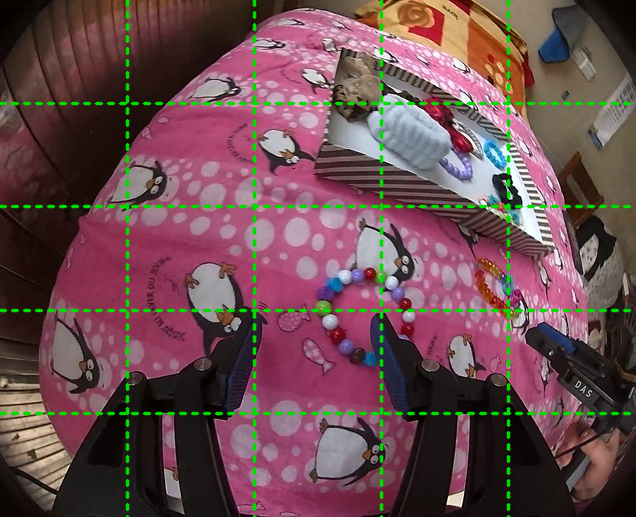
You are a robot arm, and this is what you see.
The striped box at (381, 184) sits 18.1 cm from the camera.
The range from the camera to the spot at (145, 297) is 12.3 cm.
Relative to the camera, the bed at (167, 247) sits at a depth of 13.6 cm.
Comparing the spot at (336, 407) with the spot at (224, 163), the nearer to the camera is the spot at (336, 407).
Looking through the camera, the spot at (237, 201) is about 16.0 cm away.
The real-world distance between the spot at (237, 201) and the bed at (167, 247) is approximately 5.7 cm.
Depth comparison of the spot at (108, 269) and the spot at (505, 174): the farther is the spot at (505, 174).
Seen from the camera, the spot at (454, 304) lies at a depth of 18.0 cm.
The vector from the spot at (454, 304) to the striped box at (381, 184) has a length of 11.6 cm.
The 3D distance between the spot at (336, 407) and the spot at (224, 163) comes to 18.7 cm.
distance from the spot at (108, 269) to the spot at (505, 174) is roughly 46.3 cm
